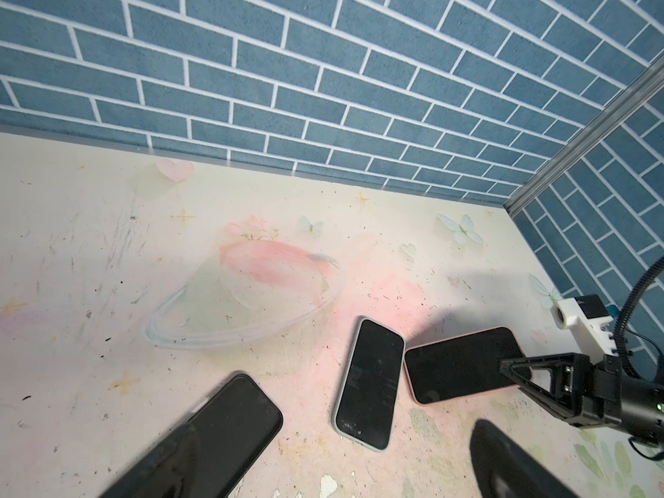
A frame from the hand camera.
Along the approach direction, how far must the gripper still advance to reach the pink phone case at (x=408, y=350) (centimetres)?

25.8 cm

What lateral offset do the fingertips have to make up to be aligned with the pink phone case (centimetres)?

right 11.5 cm

